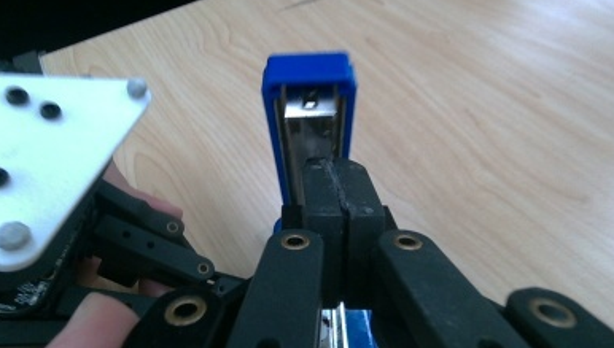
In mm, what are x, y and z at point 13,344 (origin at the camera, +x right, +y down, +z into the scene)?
(-84, 49, 98)

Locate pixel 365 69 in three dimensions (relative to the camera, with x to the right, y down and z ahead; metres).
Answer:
(0.050, -0.091, 0.299)

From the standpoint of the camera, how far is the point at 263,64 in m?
0.307

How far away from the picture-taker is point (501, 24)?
0.331m

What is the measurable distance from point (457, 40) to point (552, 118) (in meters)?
0.111

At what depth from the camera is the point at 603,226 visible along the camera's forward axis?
0.208m

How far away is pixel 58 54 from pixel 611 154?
0.467m

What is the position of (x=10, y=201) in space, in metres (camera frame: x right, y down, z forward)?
(-0.061, 0.006, 0.069)

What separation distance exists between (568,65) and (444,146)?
0.500ft

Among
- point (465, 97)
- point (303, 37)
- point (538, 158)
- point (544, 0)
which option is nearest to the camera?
point (538, 158)

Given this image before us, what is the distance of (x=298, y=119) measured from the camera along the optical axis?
0.317 ft

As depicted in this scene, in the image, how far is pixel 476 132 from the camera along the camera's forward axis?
0.830ft

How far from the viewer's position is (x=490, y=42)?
31.6 cm

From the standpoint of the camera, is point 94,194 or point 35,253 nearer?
point 35,253

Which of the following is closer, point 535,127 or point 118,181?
point 118,181

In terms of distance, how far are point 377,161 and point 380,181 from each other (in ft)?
0.056

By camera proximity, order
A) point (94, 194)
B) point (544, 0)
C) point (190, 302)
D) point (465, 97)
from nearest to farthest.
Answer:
point (190, 302) → point (94, 194) → point (465, 97) → point (544, 0)

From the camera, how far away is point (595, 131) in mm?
251

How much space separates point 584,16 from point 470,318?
1.352 ft

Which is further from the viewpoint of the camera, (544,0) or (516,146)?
(544,0)

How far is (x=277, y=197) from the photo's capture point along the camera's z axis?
0.738 feet

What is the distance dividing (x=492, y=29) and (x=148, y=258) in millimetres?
350

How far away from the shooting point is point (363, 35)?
1.075ft
